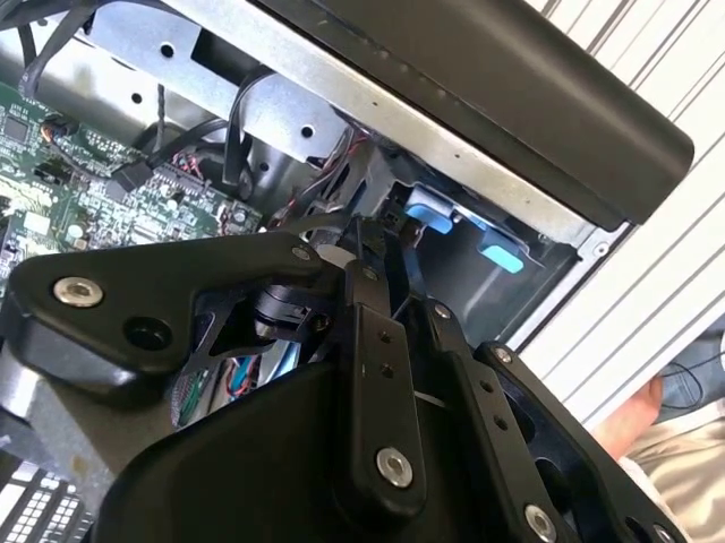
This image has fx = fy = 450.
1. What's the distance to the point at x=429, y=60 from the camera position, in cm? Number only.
11.6
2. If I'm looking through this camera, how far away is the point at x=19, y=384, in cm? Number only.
6.4
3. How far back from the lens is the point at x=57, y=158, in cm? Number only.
26.3
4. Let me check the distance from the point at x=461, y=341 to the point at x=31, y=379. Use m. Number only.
0.090
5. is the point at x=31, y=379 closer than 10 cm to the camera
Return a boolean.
True
